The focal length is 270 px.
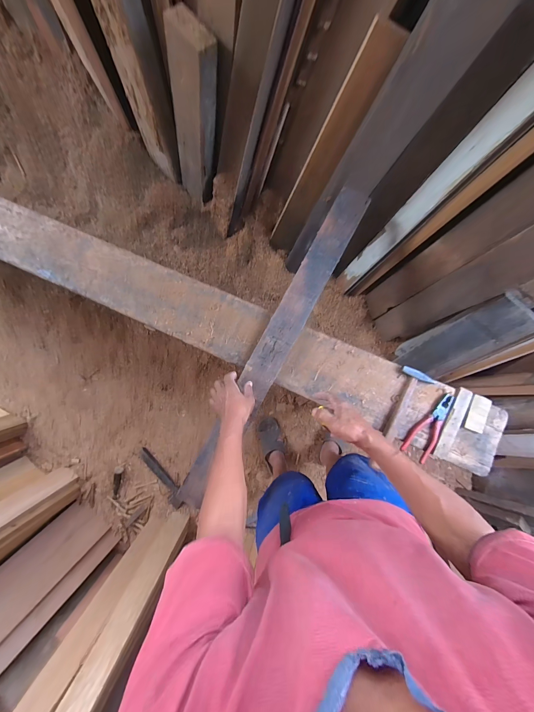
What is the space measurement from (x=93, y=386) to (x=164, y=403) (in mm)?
412

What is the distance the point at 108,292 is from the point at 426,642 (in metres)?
0.950

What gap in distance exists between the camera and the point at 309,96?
0.757m

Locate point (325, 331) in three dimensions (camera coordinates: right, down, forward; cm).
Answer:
(27.6, -11.6, 127.7)

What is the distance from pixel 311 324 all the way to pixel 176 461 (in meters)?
0.956

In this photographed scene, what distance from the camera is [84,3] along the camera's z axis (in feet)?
2.604

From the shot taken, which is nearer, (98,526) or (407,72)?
(407,72)

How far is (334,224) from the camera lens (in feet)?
2.461

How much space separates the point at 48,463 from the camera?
4.577 feet

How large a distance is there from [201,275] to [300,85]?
69.9cm

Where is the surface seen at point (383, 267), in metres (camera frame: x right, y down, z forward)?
(0.426, -0.322, 0.991)

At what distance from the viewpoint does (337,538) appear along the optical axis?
1.263 ft

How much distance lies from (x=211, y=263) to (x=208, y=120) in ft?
1.599

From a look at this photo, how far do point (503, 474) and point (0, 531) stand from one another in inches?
80.54

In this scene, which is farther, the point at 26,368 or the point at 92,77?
the point at 26,368

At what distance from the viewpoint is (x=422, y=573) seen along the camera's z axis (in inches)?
10.93

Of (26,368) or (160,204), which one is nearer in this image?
(160,204)

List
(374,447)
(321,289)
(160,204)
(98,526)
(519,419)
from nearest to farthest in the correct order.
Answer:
1. (374,447)
2. (321,289)
3. (519,419)
4. (160,204)
5. (98,526)

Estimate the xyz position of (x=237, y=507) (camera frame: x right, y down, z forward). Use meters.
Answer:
(-0.052, 0.265, 0.475)

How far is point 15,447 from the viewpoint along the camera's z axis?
4.537 feet

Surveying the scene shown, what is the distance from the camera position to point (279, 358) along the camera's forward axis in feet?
2.444

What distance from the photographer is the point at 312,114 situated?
2.627 feet

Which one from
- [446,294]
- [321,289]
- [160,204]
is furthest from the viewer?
[160,204]
